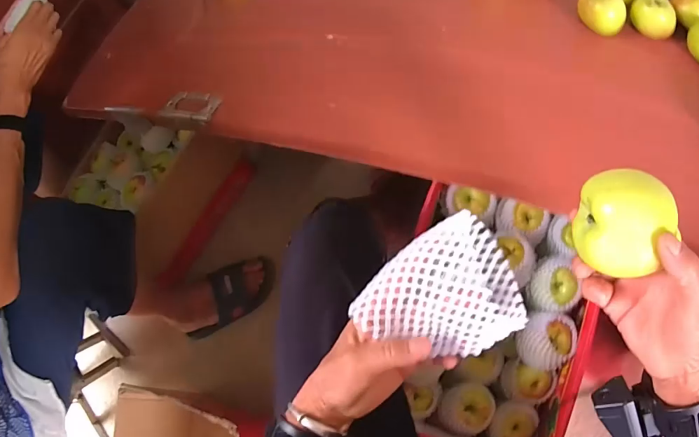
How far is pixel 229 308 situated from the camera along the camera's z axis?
2.794 feet

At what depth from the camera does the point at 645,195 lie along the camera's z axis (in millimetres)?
204

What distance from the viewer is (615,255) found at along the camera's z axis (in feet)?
0.679

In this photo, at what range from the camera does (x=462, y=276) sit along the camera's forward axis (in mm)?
272

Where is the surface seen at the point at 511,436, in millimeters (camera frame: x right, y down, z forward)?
(216, 301, 510)

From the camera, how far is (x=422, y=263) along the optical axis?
290mm

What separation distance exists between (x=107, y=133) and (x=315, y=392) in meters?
0.839

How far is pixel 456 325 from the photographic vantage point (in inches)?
10.83

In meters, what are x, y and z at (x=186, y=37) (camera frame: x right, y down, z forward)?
(-0.288, -0.309, 0.652)

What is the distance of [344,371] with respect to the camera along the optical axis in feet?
0.914

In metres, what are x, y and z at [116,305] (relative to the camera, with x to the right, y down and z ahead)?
(-0.375, 0.117, 0.602)

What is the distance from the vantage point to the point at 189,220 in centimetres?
82.1

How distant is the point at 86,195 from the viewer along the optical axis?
0.783m
